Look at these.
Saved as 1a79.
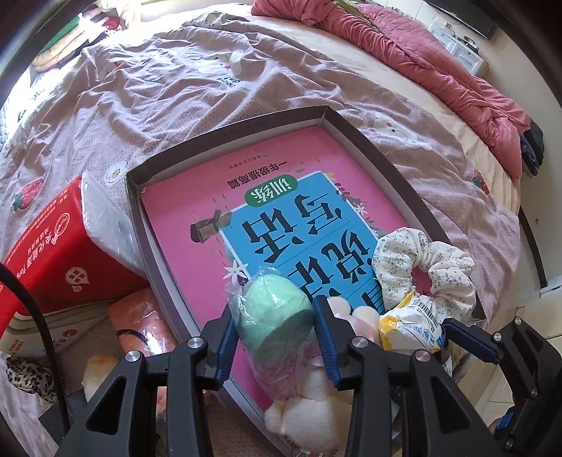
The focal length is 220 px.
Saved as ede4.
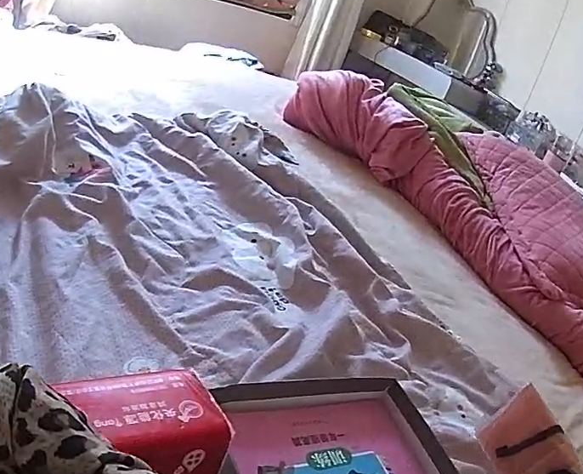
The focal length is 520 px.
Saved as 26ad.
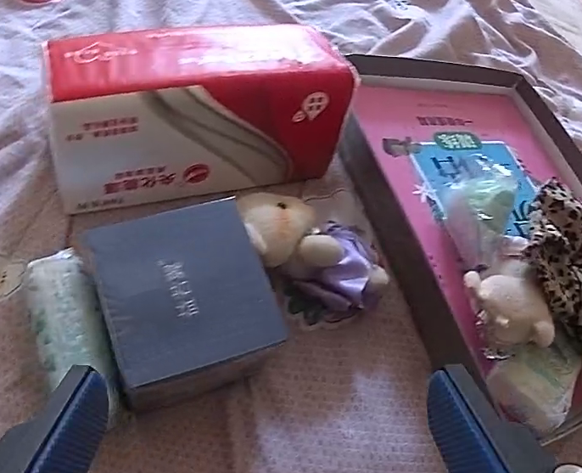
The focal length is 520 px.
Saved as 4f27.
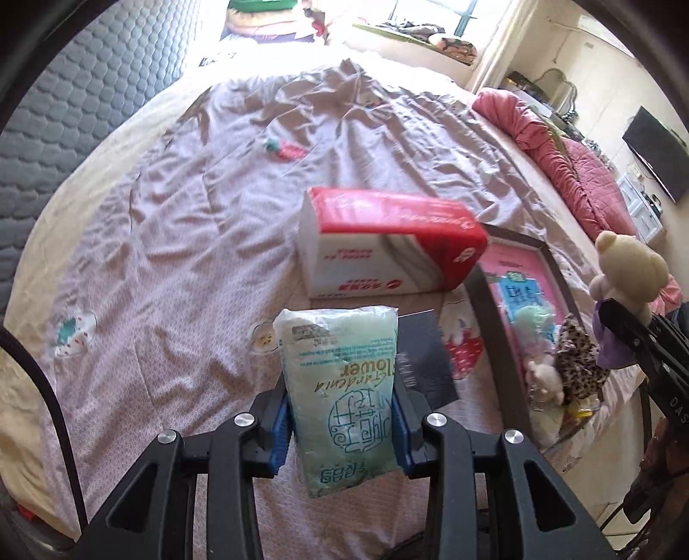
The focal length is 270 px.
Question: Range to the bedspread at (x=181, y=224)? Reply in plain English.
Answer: About 24.9 cm.

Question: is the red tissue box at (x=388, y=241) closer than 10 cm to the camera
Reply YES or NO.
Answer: NO.

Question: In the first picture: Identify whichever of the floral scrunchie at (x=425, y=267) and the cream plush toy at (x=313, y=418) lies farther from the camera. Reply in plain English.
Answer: The floral scrunchie is farther.

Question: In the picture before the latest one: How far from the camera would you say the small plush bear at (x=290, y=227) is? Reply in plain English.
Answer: Its depth is about 26.9 cm.

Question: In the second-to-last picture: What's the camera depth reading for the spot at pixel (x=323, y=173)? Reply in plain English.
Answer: Roughly 35.5 cm from the viewpoint.

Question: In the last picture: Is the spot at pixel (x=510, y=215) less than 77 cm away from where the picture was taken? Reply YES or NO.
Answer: YES.

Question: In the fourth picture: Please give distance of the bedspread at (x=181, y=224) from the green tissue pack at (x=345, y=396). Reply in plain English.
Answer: roughly 27.0 cm

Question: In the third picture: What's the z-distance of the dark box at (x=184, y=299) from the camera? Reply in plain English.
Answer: Maybe 21.8 cm.

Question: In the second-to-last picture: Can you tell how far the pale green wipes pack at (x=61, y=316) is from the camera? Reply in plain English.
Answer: It's roughly 20.6 cm from the lens.

